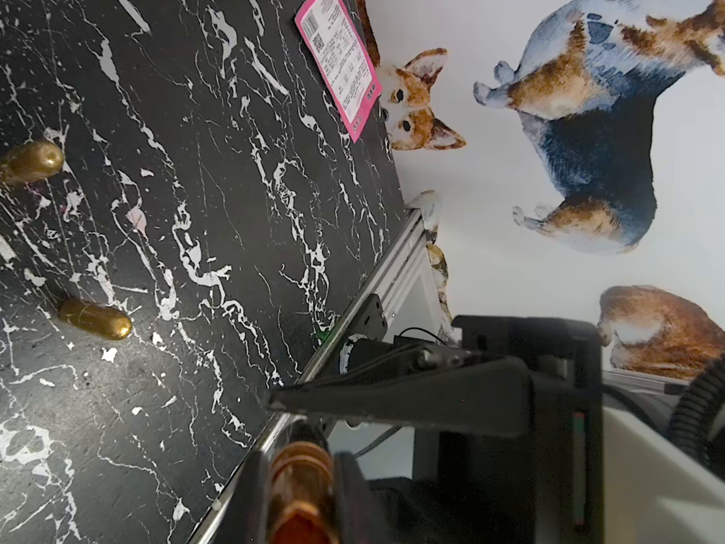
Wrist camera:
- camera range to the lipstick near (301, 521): 8.1 centimeters.
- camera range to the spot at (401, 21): 57.9 centimeters.
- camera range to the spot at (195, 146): 34.0 centimeters.
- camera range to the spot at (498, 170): 64.7 centimeters.
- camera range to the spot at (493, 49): 55.6 centimeters.
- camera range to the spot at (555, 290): 72.4 centimeters.
